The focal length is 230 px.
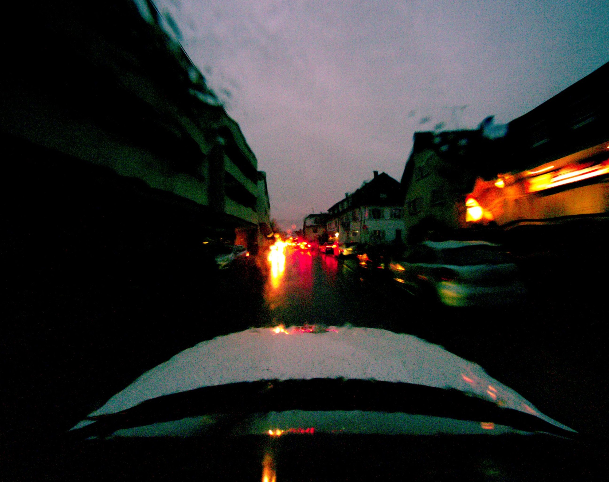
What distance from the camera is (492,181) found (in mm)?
10129

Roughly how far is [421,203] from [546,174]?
10.9 metres

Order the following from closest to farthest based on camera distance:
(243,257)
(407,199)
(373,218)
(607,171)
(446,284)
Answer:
1. (446,284)
2. (607,171)
3. (243,257)
4. (407,199)
5. (373,218)

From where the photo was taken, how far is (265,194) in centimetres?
3192

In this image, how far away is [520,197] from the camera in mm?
9958

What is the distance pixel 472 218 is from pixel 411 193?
9885 millimetres

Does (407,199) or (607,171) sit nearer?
(607,171)

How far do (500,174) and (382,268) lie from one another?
658cm

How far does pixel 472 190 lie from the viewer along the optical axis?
11825mm

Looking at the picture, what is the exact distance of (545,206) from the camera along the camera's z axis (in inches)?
350

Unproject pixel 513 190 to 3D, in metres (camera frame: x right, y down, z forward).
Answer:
(9.26, -2.21, 10.29)

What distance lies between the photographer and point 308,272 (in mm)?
11227

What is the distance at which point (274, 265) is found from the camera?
211 ft

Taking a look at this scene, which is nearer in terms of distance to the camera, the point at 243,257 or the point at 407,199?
the point at 243,257

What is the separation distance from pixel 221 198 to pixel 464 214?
16228mm

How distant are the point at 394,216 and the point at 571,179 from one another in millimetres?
30620

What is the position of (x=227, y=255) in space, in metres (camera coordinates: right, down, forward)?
(-4.50, 0.87, 12.58)

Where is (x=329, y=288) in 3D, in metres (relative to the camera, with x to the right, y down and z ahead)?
(0.69, 1.57, 7.37)

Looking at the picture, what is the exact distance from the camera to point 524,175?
363 inches

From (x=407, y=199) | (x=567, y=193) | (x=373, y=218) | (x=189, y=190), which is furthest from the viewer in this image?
(x=373, y=218)

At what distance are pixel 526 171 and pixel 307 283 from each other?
9362 mm

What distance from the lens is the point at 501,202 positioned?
438 inches

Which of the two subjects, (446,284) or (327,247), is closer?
(446,284)
